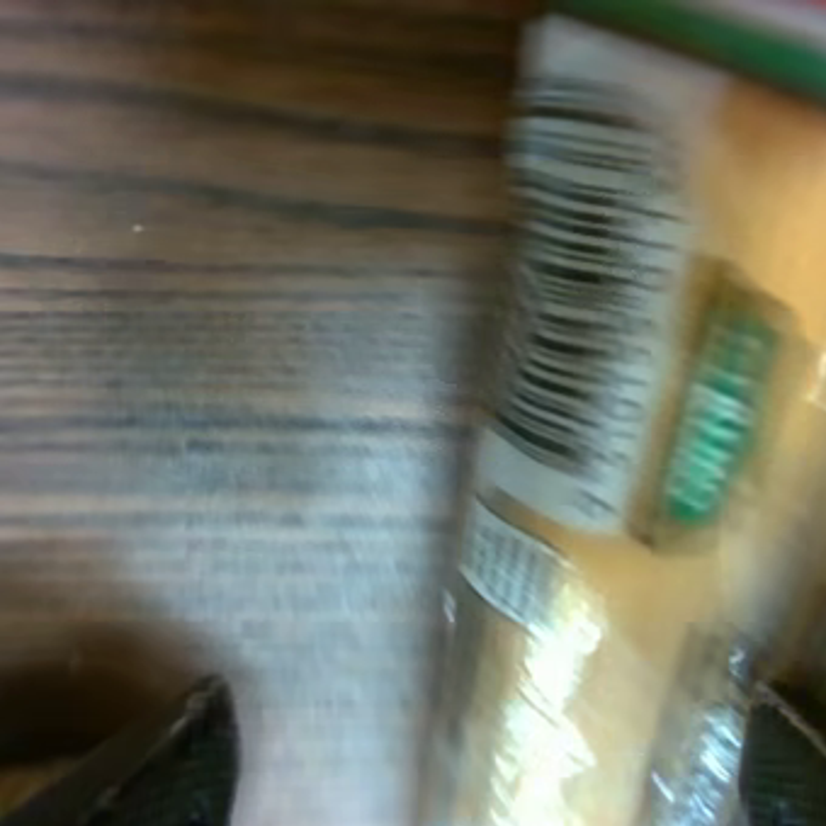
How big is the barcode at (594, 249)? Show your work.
True size: about 4.7 cm
Opposite edges: (575, 519), (606, 91)
Size in pixels = sqrt((606 - 575)^2 + (519 - 91)^2) = 429 px
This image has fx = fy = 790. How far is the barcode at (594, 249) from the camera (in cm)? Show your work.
Distance = focal length * true size / size in pixels = 790 * 4.7 / 429 = 8.7 cm
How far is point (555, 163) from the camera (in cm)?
8.5
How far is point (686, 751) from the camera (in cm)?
10.0
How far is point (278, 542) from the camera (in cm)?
11.9
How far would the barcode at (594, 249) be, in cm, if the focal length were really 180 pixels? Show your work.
Distance = focal length * true size / size in pixels = 180 * 4.7 / 429 = 2.0 cm
